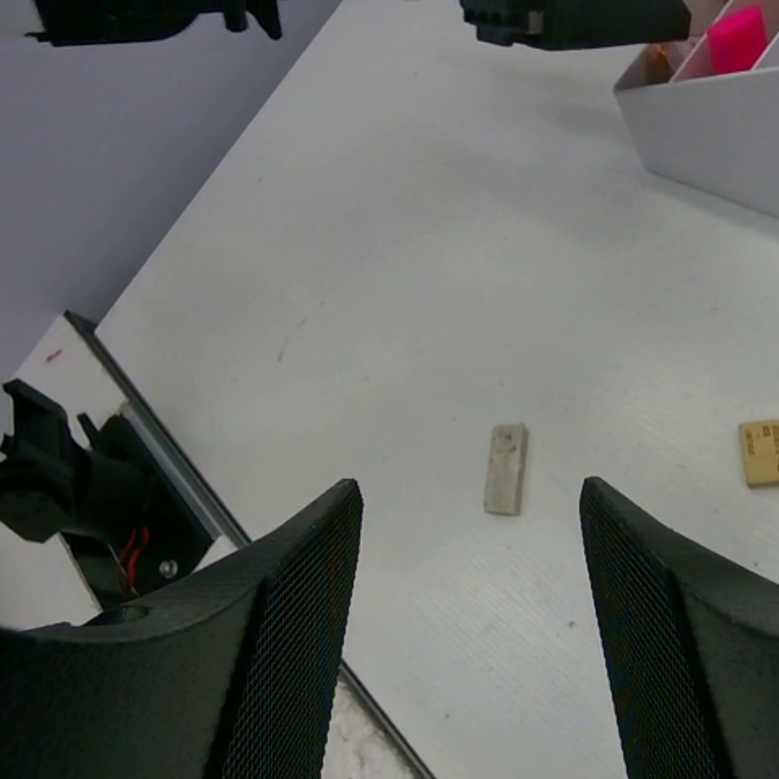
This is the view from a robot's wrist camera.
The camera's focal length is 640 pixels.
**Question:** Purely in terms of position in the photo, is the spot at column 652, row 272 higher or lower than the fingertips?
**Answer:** Higher.

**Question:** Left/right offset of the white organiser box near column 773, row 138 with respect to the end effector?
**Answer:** Right: 147 millimeters.

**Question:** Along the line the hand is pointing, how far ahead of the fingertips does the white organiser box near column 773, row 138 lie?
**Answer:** About 217 millimeters.

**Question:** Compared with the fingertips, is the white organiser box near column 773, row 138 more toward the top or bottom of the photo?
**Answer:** Top.

